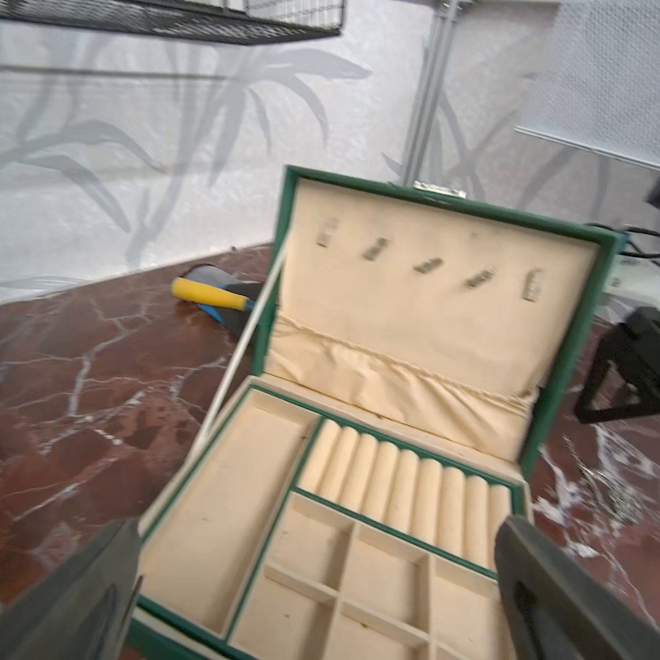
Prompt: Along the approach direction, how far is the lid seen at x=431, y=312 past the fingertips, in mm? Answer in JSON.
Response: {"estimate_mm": 201}

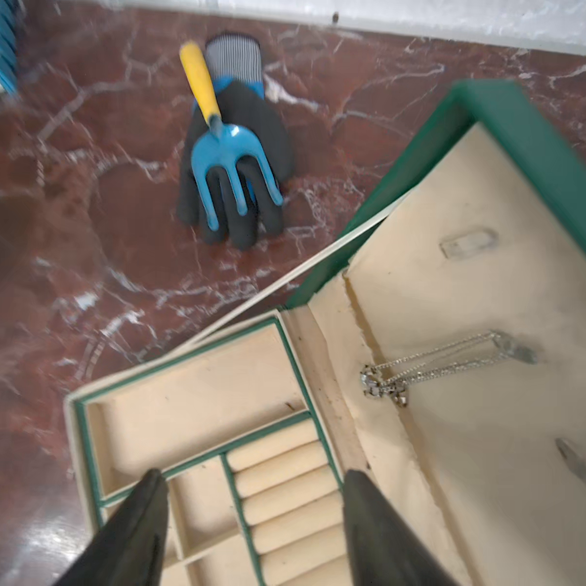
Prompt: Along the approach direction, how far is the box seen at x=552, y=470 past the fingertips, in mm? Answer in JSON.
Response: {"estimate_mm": 21}

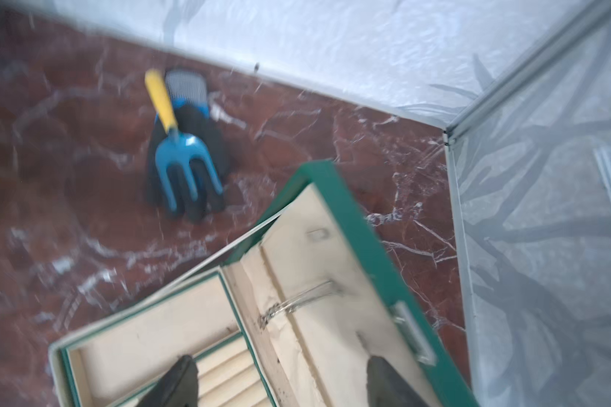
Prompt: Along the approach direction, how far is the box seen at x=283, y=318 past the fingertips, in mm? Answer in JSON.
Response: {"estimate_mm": 117}

